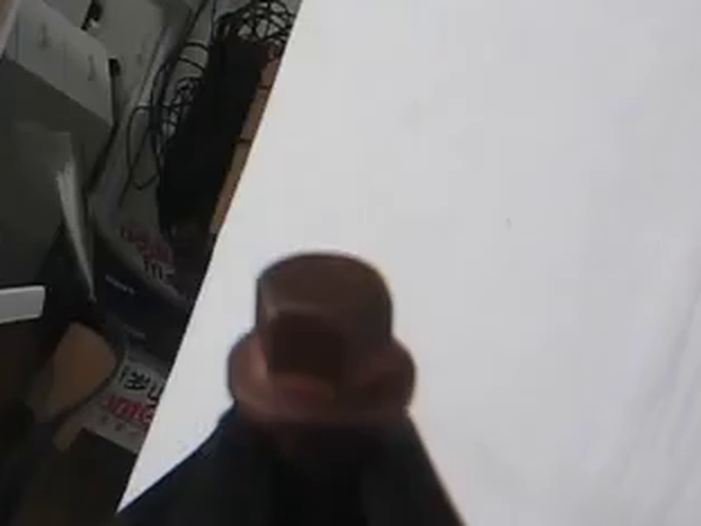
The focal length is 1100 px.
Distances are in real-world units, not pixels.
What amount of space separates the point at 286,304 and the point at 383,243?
0.469m

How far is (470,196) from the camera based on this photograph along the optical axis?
546 millimetres

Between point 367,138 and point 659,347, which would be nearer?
point 659,347

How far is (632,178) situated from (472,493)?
0.479 ft

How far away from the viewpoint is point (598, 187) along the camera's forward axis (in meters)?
0.484

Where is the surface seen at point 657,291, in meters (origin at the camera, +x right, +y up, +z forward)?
(0.119, -0.011, 0.444)

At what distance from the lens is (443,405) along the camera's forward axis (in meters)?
0.511

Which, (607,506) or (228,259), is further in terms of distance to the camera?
(228,259)

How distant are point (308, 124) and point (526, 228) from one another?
8.38 inches

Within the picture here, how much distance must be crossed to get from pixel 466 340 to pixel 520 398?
0.045 m

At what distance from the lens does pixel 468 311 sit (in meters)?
0.519

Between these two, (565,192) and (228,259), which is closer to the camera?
(565,192)

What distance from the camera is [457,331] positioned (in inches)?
20.51

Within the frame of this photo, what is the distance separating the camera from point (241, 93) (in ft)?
5.919

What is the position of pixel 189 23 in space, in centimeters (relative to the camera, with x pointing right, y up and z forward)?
(-33.7, 50.1, 233.6)

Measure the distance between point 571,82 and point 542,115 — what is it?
0.021 meters

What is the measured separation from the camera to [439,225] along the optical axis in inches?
21.83

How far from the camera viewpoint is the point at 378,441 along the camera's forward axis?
0.121 m

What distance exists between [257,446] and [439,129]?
482mm

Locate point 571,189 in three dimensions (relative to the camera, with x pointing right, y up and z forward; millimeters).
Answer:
(97, 32, 496)

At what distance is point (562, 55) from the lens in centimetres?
52.9
